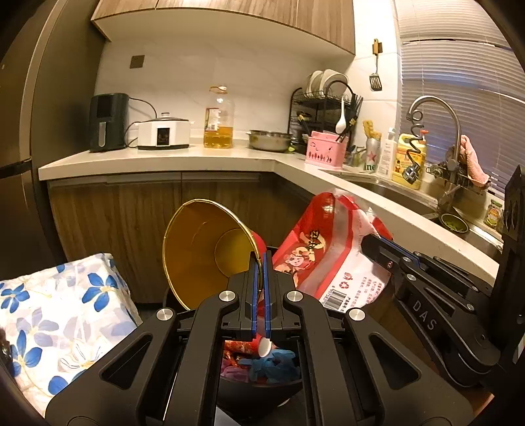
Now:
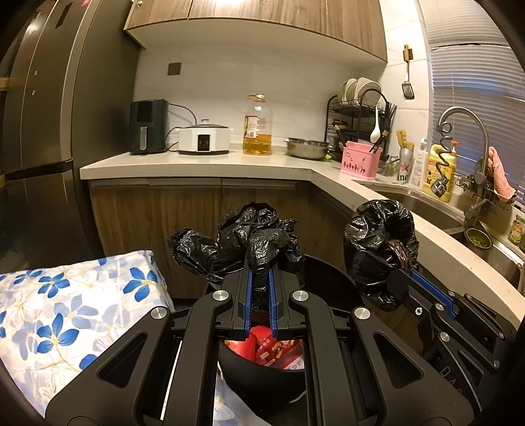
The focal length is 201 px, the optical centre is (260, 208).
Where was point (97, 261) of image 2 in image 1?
[56, 268]
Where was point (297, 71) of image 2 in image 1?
[261, 63]
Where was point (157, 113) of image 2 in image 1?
[117, 108]
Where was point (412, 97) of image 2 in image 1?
[380, 88]
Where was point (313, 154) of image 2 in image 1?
[276, 146]
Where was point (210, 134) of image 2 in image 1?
[170, 127]
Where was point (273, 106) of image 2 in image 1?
[235, 98]
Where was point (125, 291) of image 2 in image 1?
[84, 300]
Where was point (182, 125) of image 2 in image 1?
[141, 119]
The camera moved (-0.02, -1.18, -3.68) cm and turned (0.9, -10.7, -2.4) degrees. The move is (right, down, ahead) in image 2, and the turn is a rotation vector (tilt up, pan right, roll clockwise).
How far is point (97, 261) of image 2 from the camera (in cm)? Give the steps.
Match in image 1: (56, 268)
Lens distortion: too large to triangulate
Estimated depth ~ 35.1 cm
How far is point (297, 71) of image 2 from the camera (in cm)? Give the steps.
Match in image 1: (261, 63)
Lens distortion: too large to triangulate
Estimated depth ~ 108.1 cm
